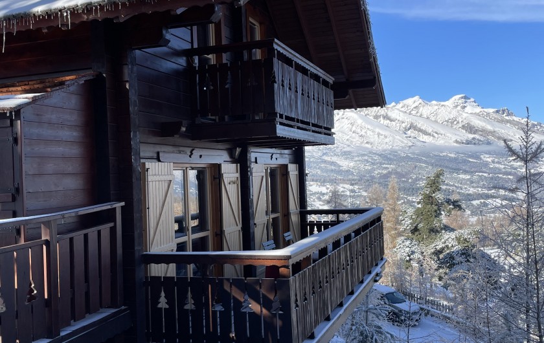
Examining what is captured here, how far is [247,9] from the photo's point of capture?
33.2ft

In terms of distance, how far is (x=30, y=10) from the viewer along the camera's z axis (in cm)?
507

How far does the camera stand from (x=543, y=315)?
752 inches

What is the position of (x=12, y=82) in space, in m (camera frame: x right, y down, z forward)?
(-3.09, -1.06, 6.34)

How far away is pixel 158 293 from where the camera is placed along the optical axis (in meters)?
6.03

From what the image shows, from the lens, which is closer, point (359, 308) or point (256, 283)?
point (256, 283)

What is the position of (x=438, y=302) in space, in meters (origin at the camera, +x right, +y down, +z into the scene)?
(10.64, 8.37, 33.94)

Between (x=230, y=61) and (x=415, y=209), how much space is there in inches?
1510

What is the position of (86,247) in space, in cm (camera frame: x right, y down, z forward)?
(-186, 76, 534)

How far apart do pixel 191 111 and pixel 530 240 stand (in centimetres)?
1720

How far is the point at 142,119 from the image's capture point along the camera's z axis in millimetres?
6590

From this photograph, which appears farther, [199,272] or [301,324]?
[199,272]

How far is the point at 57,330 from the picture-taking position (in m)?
4.65

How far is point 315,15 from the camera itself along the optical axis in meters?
10.7

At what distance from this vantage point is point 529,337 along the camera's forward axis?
65.1ft

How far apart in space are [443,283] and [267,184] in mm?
28698

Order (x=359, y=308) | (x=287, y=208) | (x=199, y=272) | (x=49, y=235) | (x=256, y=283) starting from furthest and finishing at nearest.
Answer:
1. (x=359, y=308)
2. (x=287, y=208)
3. (x=199, y=272)
4. (x=256, y=283)
5. (x=49, y=235)

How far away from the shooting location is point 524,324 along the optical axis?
2561 centimetres

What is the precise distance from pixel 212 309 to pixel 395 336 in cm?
2090

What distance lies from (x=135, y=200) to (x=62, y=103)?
1.32 metres

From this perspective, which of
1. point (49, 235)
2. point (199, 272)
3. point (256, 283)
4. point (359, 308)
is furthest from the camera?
point (359, 308)

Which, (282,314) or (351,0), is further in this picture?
(351,0)

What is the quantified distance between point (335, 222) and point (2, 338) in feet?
29.2
